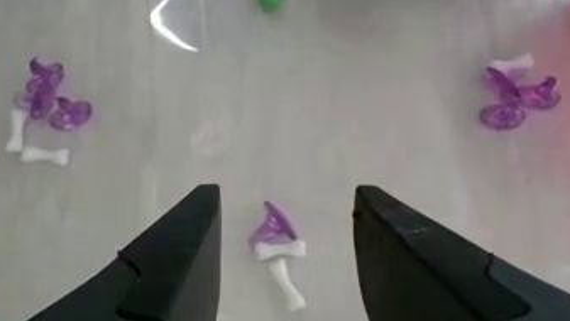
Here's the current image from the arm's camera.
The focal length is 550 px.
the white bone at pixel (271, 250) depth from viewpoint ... 10.7 in
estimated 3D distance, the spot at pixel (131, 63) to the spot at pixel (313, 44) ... 4.2 in
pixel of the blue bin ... Not in the image
